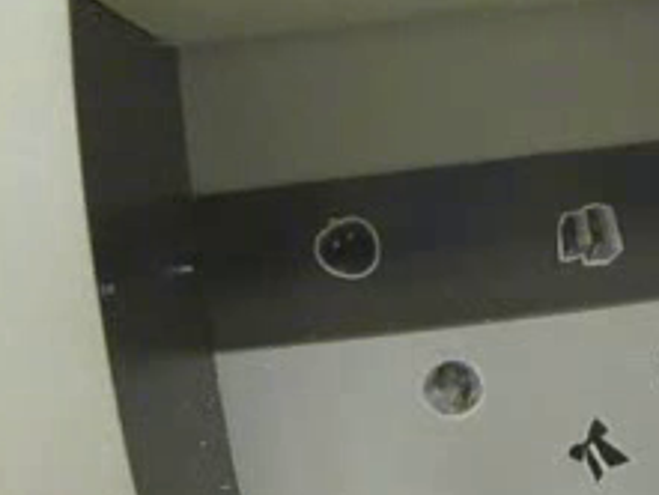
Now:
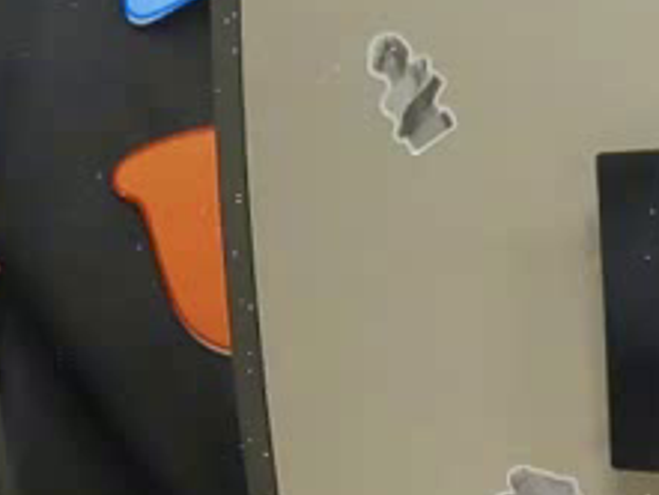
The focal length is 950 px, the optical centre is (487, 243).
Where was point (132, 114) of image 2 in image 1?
out of view
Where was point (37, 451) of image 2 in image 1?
out of view
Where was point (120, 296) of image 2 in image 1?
out of view
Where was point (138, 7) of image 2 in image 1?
out of view
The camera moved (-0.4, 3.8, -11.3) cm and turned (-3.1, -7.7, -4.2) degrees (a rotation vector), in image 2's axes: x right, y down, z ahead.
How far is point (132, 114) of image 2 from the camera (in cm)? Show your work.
Same point in image 1: out of view, so can't triangulate
Estimated depth ≈ 105.0 cm
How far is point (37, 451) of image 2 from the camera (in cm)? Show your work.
Same point in image 1: out of view, so can't triangulate
Estimated depth ≈ 108.2 cm
